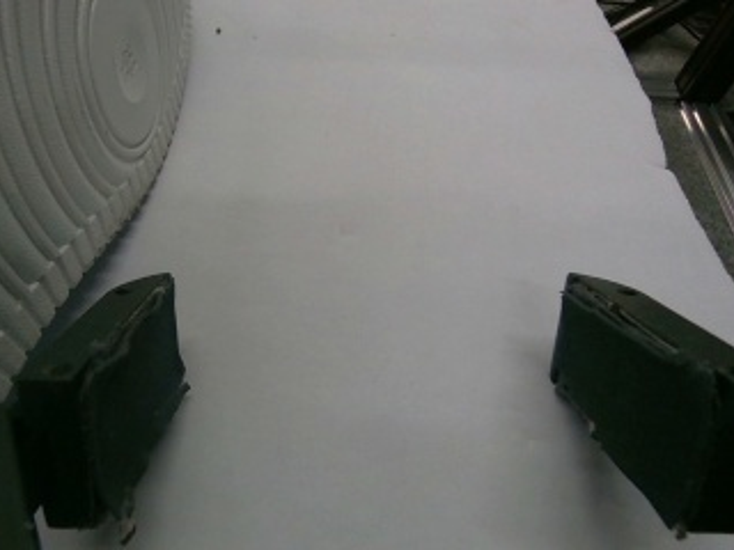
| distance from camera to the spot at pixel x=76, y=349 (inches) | 2.4 |
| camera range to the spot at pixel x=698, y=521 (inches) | 2.6 |
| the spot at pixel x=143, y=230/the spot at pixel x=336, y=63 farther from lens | spot at pixel x=336, y=63 |
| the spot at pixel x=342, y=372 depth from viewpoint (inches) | 4.1 |
